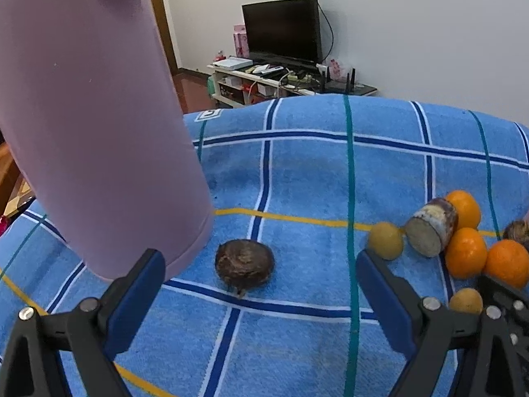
The distance between the lens and the tall mauve jug is 4.0 in.
The real width of the dark brown round fruit is roughly 1.6 in.
Measured in 3D, the distance from the tall mauve jug seen at (90, 115) to the dark brown round fruit seen at (245, 264) is 4.9 in.
